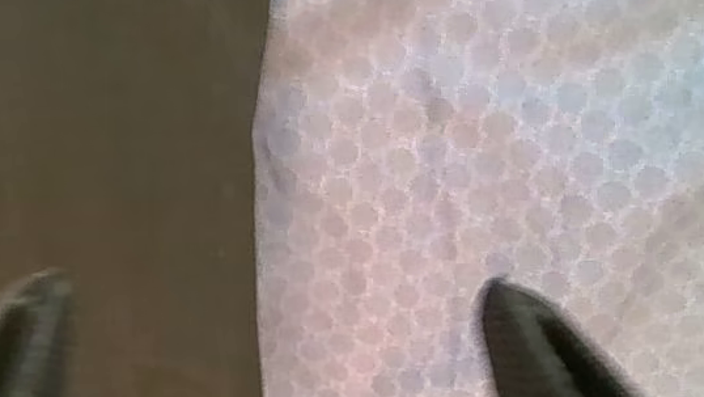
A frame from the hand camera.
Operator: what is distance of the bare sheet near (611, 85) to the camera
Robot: ~198 millimeters
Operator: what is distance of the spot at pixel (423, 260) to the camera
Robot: ~210 millimeters
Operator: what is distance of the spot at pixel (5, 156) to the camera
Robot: ~197 millimeters
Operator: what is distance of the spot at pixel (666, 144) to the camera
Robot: ~202 millimeters
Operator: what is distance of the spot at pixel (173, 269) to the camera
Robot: ~209 millimeters
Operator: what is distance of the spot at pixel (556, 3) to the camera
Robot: ~193 millimeters
